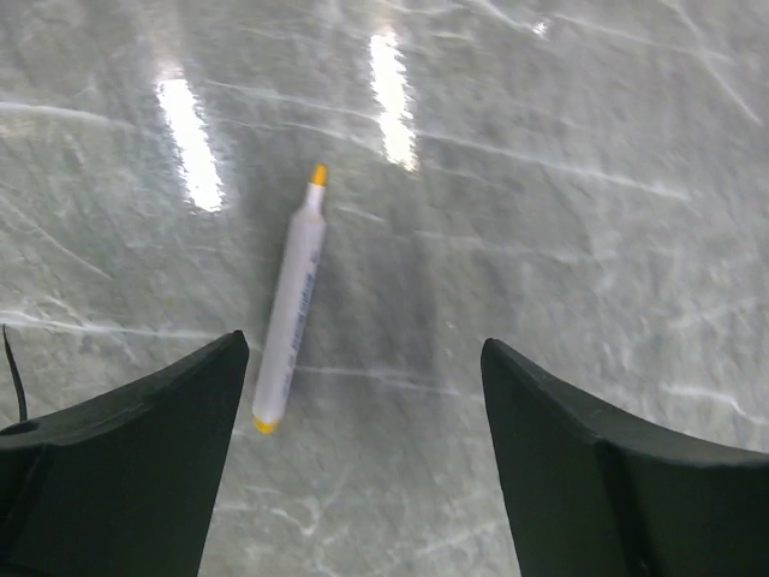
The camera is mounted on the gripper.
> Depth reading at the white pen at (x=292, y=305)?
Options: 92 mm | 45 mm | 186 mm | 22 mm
186 mm
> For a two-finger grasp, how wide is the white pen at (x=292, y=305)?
14 mm
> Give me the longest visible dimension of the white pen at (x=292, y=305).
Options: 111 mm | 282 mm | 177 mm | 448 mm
111 mm
